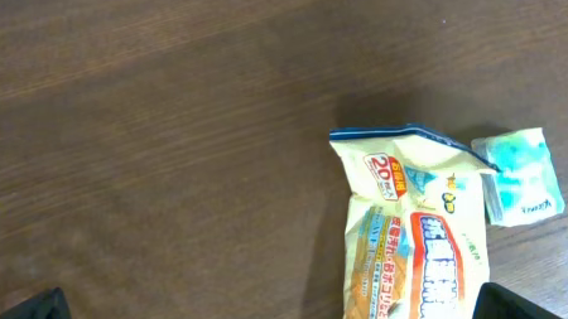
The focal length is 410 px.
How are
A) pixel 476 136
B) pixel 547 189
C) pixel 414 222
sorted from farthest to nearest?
pixel 476 136 > pixel 547 189 > pixel 414 222

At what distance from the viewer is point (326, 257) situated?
34.6 cm

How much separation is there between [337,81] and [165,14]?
0.530ft

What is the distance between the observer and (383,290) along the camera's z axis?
302mm

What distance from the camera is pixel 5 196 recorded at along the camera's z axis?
0.33 metres

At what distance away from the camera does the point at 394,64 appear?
0.37 meters

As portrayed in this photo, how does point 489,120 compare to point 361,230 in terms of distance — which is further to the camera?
point 489,120

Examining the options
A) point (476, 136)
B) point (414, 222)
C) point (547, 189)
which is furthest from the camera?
point (476, 136)

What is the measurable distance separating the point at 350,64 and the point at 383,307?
20.4 centimetres

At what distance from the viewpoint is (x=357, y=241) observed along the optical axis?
330mm

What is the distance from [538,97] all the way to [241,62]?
0.897 feet

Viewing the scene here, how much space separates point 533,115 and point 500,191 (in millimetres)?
97

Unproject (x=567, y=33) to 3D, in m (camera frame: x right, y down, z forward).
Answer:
(0.268, -0.119, 0.390)

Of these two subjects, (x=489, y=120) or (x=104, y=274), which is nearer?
(x=104, y=274)

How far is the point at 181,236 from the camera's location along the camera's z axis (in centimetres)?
33.7

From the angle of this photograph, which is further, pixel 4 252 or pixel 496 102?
pixel 496 102

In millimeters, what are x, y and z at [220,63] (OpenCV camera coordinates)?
(-56, -83, 357)

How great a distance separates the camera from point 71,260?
1.075 ft

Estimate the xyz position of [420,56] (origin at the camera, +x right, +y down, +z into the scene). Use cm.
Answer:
(12.4, -9.4, 37.4)

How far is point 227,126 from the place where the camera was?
0.35 meters

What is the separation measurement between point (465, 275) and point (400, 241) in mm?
52

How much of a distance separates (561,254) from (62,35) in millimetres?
476

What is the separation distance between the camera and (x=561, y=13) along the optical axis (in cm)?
39.2
